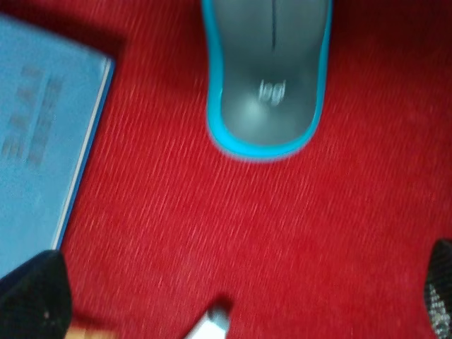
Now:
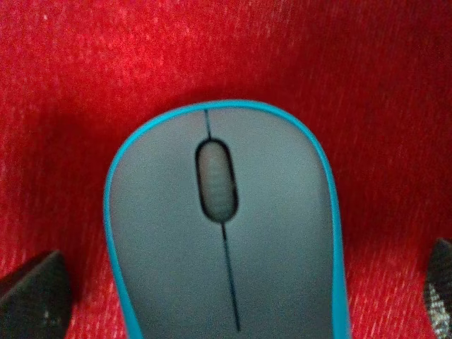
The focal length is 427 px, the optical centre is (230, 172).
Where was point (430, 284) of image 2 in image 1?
on the gripper
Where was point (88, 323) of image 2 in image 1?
on the gripper
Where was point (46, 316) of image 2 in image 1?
on the gripper
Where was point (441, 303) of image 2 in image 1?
on the gripper
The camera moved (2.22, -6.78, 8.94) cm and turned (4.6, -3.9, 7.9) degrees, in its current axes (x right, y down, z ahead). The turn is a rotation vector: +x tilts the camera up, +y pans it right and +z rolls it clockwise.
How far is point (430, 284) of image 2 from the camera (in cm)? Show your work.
Match in image 1: it moves with the camera, so can't triangulate
Depth ≈ 9.9 cm
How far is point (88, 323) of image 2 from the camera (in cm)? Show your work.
Match in image 1: it moves with the camera, so can't triangulate
Depth ≈ 10.0 cm
